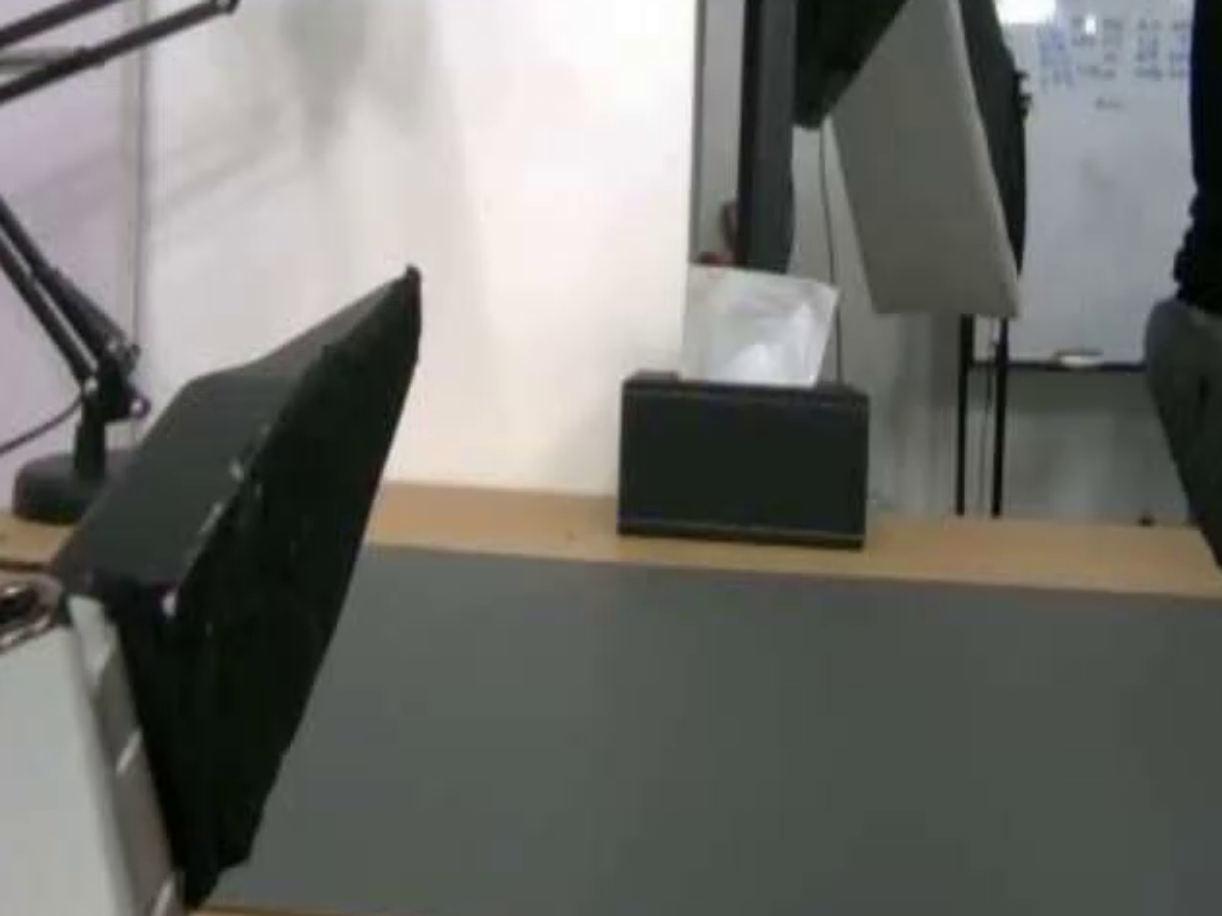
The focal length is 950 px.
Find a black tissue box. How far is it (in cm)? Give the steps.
Pixel: (725, 461)
Edge pixels: (620, 453), (865, 469)
Apparent span = sqrt((865 - 620)**2 + (469 - 453)**2) = 246 px
Actual span ~ 19.6 cm
Distance from the camera = focal length * actual span / apparent span = 950 * 19.6 / 246 = 75.7 cm
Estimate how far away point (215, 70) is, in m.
0.93
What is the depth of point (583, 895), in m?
0.30
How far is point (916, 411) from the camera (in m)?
3.18
